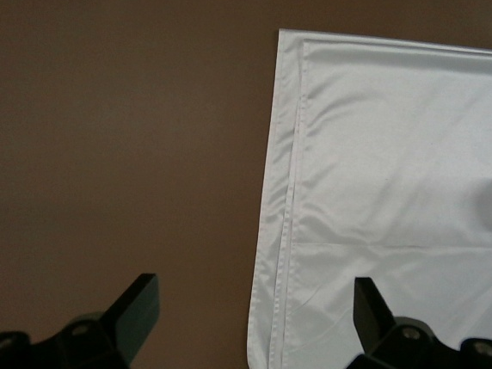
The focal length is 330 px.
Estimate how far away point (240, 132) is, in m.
0.587
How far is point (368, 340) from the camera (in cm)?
12.5
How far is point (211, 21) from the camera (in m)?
0.576
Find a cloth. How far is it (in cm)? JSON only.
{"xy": [398, 137], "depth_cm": 59.0}
